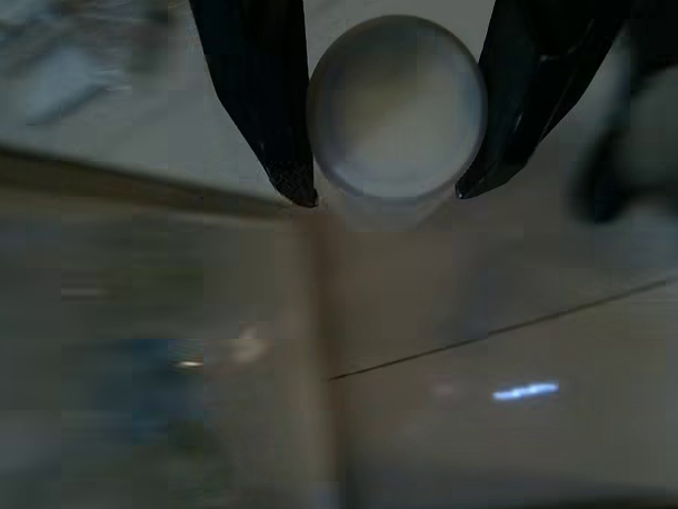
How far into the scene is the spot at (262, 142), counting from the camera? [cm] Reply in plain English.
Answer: From where the picture was taken, the spot at (262, 142) is about 8.7 cm away.
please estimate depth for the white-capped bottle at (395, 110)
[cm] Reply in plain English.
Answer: The depth of the white-capped bottle at (395, 110) is 8.5 cm.
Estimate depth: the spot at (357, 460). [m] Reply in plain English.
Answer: In camera coordinates, the spot at (357, 460) has a depth of 0.895 m.
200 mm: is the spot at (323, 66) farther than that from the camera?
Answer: nope
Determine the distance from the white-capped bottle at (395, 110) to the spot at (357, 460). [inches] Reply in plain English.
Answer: In the real scene, the white-capped bottle at (395, 110) and the spot at (357, 460) are separated by 36.5 in, point to point.
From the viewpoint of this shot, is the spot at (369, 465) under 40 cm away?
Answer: nope
